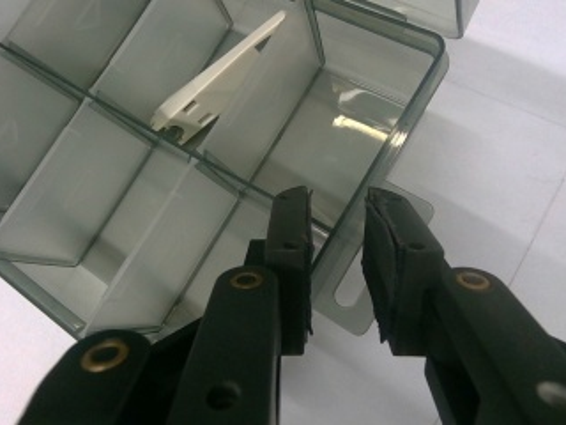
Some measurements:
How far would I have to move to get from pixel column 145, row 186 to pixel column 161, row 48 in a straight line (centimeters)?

Roughly 5.6 centimeters

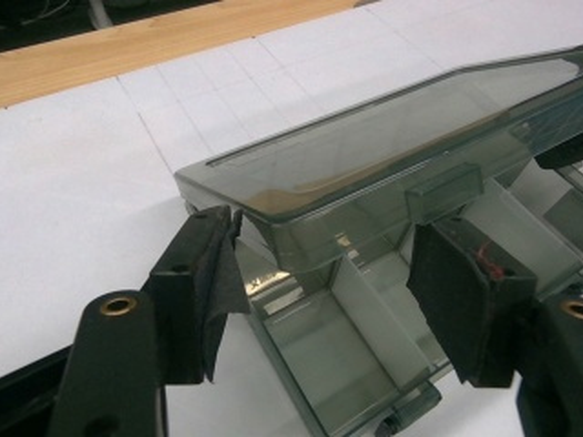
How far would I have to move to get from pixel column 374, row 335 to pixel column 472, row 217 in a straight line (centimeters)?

Roughly 9.8 centimeters

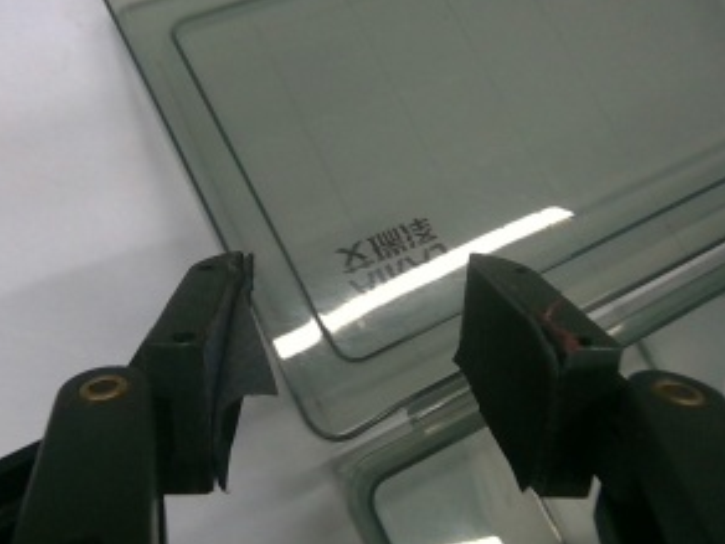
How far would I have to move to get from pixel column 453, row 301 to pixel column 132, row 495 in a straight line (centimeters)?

Roughly 11.3 centimeters

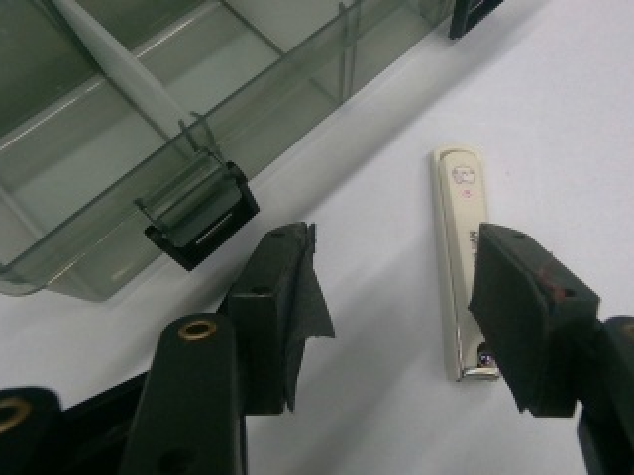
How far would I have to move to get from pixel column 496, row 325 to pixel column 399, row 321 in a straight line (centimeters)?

Roughly 4.3 centimeters

